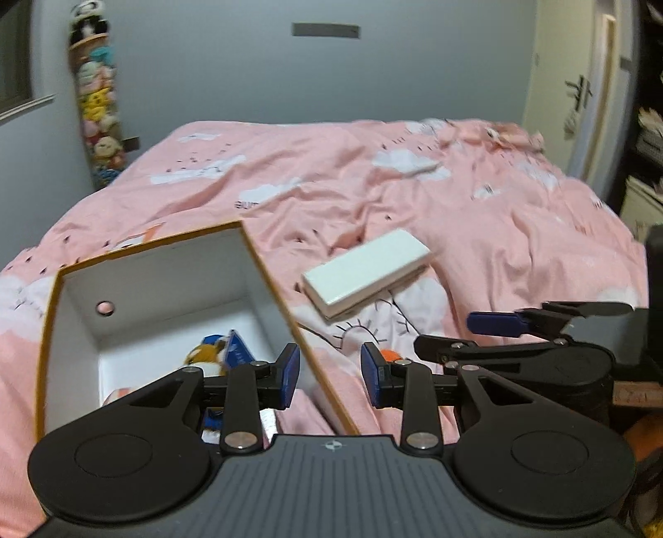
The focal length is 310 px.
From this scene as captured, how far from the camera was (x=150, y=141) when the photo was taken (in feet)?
5.662

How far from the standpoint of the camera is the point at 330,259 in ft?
1.383

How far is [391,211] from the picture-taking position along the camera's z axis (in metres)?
0.546

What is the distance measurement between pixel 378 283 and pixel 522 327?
0.636 feet

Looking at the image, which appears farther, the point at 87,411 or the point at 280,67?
the point at 280,67

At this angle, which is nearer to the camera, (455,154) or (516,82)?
(455,154)

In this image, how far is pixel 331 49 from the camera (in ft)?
5.237

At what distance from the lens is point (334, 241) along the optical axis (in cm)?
45.6

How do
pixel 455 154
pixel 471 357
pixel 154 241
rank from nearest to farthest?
pixel 471 357 < pixel 154 241 < pixel 455 154

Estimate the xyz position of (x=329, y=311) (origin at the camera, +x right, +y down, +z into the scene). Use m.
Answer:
(-0.004, 0.037, 0.344)

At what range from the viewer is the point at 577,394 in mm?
91

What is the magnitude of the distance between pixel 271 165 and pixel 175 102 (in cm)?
159.8

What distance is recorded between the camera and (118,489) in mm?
37

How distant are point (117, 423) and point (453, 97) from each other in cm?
247.9

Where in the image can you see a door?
(580, 90)

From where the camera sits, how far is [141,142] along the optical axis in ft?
5.610

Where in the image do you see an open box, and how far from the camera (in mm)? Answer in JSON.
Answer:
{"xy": [272, 286], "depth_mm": 256}

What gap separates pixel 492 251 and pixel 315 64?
75.03 inches

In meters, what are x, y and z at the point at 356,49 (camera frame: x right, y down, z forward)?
(0.155, -1.497, 1.611)
